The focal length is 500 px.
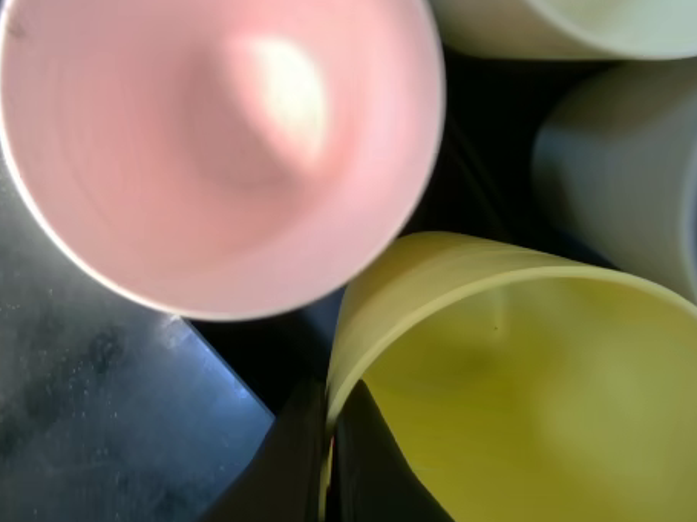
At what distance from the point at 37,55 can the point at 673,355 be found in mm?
127

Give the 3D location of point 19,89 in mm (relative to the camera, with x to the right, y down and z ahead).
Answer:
(-54, -28, 77)

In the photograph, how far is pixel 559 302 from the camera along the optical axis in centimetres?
12.7

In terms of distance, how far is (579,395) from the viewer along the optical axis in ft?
0.405

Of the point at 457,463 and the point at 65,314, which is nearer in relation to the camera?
the point at 457,463

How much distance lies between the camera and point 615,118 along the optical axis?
0.446 ft

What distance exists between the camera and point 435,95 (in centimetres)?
8.6

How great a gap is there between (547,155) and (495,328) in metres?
0.061

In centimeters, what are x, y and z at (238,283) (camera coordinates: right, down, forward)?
(-2.1, 0.4, 9.4)

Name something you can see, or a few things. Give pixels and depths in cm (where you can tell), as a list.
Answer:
- pink cup (215,135)
- yellow cup (544,395): 13.3 cm

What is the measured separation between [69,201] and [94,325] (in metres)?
0.101

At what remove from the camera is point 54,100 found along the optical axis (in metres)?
0.084

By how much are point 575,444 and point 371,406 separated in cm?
6.2

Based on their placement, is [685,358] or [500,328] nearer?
[685,358]

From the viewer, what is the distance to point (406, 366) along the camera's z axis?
0.155m

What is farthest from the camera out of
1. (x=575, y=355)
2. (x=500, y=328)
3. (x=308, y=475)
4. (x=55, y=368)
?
(x=55, y=368)

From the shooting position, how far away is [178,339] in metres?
0.175

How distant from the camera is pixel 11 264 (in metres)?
0.160
